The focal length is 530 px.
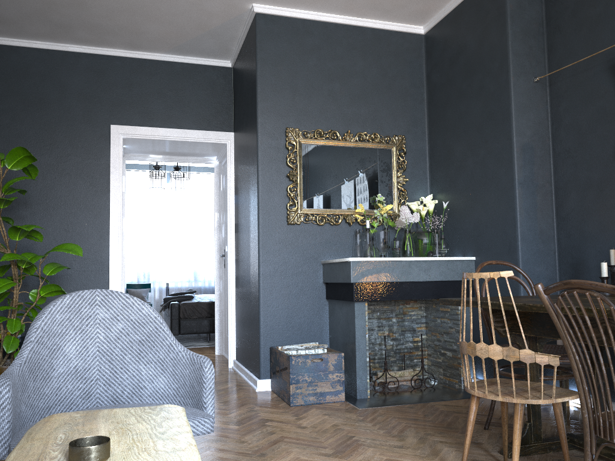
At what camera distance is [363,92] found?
445cm

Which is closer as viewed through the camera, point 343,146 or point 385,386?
point 385,386

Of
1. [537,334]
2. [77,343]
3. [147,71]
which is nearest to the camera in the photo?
[77,343]

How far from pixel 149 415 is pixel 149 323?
2.67ft

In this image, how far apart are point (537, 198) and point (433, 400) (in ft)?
4.98

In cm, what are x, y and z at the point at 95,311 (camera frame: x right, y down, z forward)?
(-76, 26, 190)

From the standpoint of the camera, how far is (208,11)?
14.1 feet

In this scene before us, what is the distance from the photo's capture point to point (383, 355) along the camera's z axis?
14.0ft

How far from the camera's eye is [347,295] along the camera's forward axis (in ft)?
12.4

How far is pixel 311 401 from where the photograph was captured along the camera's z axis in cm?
352

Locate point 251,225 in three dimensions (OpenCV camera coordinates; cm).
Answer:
(-45, -11, 434)

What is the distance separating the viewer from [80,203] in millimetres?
4798

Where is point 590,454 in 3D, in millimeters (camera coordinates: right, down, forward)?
(833, 635, 1571)

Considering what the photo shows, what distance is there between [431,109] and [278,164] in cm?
144

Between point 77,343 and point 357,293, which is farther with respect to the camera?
point 357,293

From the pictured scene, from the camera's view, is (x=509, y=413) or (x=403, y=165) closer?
(x=509, y=413)

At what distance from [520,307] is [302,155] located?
2510mm

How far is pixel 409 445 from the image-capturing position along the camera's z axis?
264cm

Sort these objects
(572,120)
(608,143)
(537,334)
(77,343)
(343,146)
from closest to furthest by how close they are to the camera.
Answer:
(77,343) < (537,334) < (608,143) < (572,120) < (343,146)

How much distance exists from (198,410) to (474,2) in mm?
3574

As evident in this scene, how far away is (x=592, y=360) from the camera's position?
2642mm

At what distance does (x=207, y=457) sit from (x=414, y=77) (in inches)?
138

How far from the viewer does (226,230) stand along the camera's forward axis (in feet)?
19.3
